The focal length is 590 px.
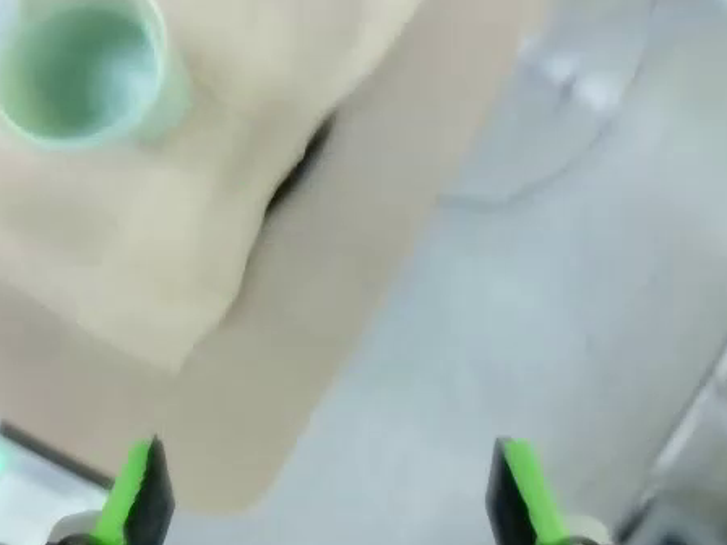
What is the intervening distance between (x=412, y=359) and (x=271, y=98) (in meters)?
1.104

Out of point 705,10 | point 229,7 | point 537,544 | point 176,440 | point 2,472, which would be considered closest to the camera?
point 537,544

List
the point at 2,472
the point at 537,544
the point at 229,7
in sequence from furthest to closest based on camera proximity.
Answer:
the point at 2,472, the point at 229,7, the point at 537,544

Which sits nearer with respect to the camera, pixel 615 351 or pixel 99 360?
pixel 99 360

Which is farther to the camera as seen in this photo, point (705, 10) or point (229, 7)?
point (705, 10)

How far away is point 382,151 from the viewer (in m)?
0.418

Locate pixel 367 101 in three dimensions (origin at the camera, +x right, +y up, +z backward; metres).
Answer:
(0.004, 0.122, -0.409)

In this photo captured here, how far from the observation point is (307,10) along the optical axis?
0.389 meters

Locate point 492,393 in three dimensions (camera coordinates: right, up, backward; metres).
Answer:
(0.337, -0.310, -1.482)

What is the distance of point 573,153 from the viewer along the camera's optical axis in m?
1.398

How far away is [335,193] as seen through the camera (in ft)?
1.371

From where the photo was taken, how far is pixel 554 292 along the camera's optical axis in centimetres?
145.8

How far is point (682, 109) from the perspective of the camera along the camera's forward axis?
1417 millimetres

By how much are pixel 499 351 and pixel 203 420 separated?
1.132m

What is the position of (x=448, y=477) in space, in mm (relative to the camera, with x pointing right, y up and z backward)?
(235, -548, -1506)

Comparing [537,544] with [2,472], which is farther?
[2,472]

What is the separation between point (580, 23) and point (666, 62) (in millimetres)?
282

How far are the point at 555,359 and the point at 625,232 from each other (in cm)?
38.3

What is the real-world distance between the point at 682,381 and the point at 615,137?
0.757 m

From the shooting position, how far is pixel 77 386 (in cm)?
41.6

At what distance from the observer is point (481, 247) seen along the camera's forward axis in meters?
1.407

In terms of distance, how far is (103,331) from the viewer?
411 millimetres

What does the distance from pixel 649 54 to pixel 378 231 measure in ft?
4.374
